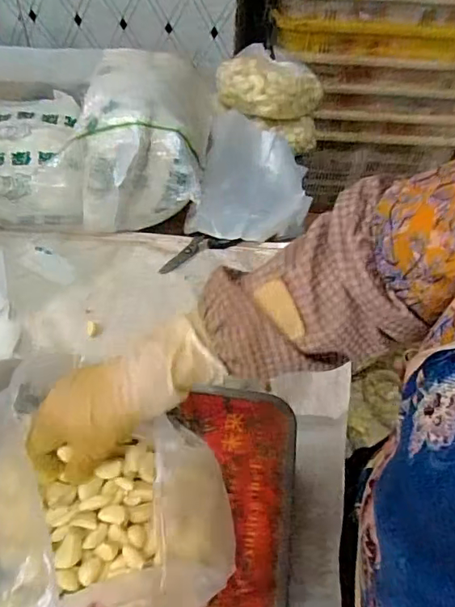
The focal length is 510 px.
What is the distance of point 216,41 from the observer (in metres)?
1.28

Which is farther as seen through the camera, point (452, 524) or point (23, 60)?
point (23, 60)

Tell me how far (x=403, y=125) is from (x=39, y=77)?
1090 millimetres

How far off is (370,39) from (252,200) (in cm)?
79.9

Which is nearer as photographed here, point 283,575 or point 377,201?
point 377,201

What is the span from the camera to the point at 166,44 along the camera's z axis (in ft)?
4.22

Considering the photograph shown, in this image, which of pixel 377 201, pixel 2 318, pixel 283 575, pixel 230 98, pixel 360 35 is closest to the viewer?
pixel 377 201

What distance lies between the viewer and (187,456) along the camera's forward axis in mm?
452

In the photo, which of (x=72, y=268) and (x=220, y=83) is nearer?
(x=72, y=268)

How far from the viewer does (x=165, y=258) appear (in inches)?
30.17

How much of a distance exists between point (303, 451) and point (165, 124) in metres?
0.45

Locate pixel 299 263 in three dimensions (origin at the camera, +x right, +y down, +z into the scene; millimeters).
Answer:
(50, -28, 356)

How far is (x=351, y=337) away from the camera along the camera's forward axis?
14.36 inches

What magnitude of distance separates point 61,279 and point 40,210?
0.376ft

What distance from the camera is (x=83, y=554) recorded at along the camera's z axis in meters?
0.41

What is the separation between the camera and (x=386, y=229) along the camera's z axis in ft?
1.07

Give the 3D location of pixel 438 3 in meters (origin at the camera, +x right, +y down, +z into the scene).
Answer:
(0.519, -0.738, 1.242)

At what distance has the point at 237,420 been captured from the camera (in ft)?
1.69

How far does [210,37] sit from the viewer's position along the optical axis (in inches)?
49.67

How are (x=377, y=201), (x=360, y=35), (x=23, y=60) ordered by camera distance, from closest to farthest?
(x=377, y=201) → (x=23, y=60) → (x=360, y=35)

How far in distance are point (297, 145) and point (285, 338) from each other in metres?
0.64

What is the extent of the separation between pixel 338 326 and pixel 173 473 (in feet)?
0.66

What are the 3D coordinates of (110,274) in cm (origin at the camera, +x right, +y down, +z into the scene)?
(-17.1, -4.3, 73.9)
